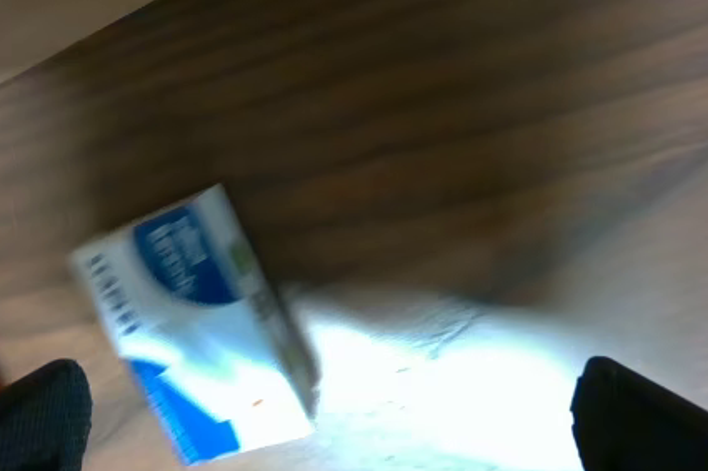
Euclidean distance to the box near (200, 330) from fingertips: 0.028 metres.
